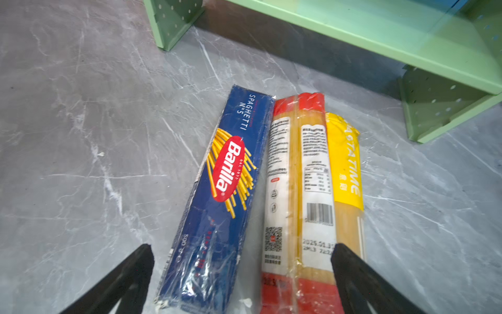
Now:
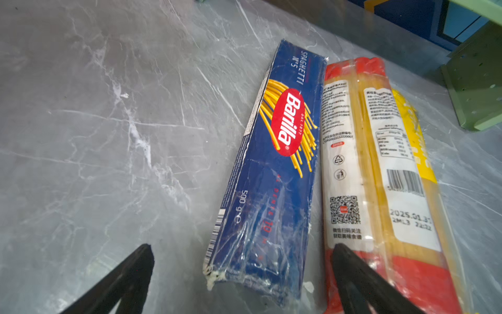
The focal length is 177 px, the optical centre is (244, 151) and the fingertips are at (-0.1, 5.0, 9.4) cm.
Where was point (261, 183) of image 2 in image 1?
[198, 228]
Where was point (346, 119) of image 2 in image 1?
[284, 156]
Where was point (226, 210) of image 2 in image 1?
[173, 250]
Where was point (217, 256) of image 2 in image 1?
[162, 289]
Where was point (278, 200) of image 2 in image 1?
[210, 240]
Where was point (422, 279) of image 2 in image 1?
[317, 295]
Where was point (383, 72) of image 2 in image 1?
[320, 107]
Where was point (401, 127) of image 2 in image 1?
[324, 162]
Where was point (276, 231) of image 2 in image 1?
[207, 266]
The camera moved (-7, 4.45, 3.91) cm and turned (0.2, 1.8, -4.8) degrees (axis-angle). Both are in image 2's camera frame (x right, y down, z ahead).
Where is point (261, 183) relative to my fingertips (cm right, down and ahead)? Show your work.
Same point in image 1: (198, 228)
Lens distortion: small
Corrected for the turn = (198, 228) rotated by (-0.2, -1.8, 4.8) degrees = (186, 225)
Shift in x = 186 - 261 = -75 px
Pixels from centre = 186 - 244 = -58 px
Depth = (focal length * move right - pixels from centre * move ahead) / shift = (177 * (-7) - (-58) * 3.91) / (-75) = (-1239 - (-226.78)) / (-75) = -1012.22 / (-75) = 13.5 cm
Right of the camera = (x - centre x) * depth / focal length = (261 - 244) * 13.5 / 177 = 1.3 cm
Down from the camera = (y - centre y) * depth / focal length = (183 - 151) * 13.5 / 177 = 2.4 cm
Offset = (right, down, depth) - fingertips = (1.3, 2.4, 13.5) - (-0.1, 5.0, 9.4) = (1.4, -2.6, 4.1) cm
Between the fingers? no
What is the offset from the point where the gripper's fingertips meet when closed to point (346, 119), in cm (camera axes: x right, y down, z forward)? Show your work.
Same point in image 1: (284, 156)
Lens distortion: small
Corrected for the turn = (284, 156) rotated by (-0.2, -1.8, 4.8) degrees = (278, 160)
Shift in x = 278 - 346 = -68 px
Pixels from centre = 278 - 244 = 34 px
Depth = (focal length * move right - pixels from centre * move ahead) / shift = (177 * (-7) - 34 * 3.91) / (-68) = (-1239 - 132.94) / (-68) = -1371.94 / (-68) = 20.2 cm
Right of the camera ≈ 11.7 cm
Down from the camera ≈ -3.4 cm
Offset = (right, down, depth) - fingertips = (11.7, -3.4, 20.2) - (-0.1, 5.0, 9.4) = (11.8, -8.4, 10.8) cm
Between the fingers? no
